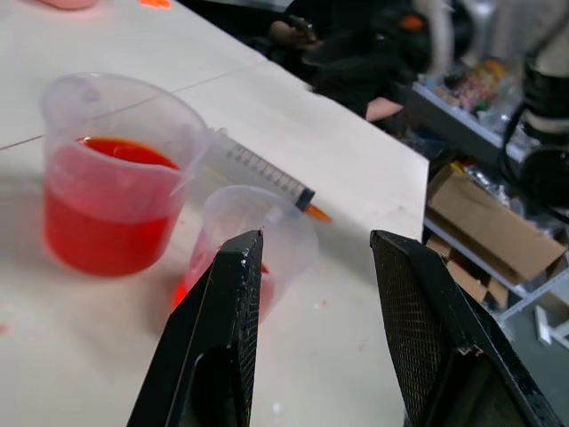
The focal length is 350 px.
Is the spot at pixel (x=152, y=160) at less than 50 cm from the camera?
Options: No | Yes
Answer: Yes
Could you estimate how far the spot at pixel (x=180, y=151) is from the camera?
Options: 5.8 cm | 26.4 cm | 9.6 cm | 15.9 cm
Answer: 26.4 cm
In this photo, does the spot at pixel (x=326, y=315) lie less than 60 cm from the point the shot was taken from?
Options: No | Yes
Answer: Yes
